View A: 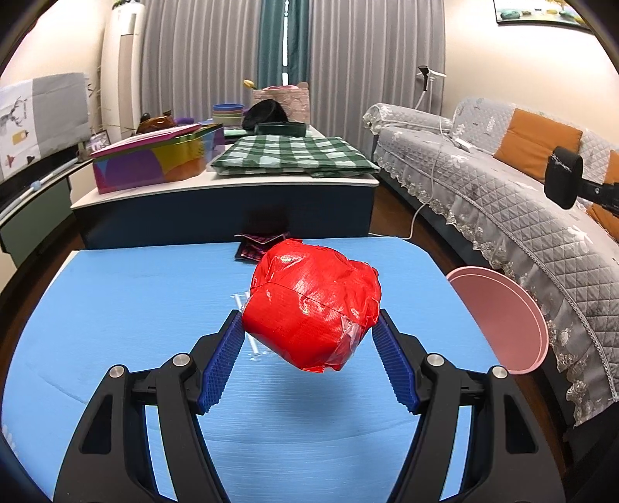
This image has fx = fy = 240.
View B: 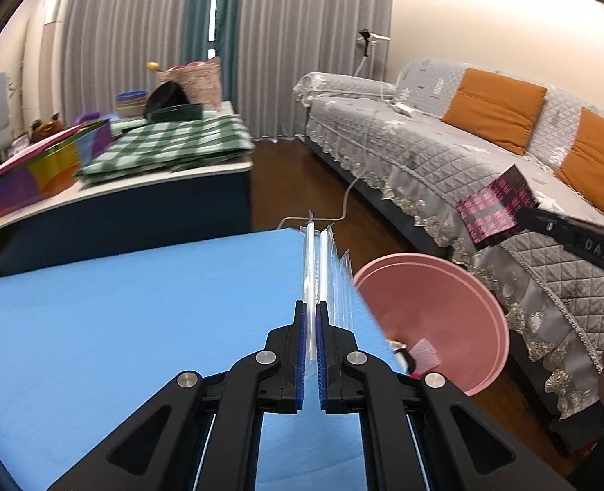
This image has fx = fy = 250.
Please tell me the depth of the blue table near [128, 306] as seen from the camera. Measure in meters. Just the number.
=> 0.229
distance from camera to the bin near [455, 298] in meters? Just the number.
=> 0.366
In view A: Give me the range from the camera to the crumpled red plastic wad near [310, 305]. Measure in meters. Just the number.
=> 0.108
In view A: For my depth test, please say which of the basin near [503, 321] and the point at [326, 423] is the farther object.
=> basin near [503, 321]
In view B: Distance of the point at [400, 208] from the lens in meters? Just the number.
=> 0.782
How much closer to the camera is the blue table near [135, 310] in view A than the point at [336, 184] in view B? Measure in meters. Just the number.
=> 1.033
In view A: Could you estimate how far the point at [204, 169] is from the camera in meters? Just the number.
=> 0.385
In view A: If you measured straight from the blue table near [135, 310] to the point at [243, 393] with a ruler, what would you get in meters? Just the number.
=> 0.184
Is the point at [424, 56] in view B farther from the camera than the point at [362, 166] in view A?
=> Yep.
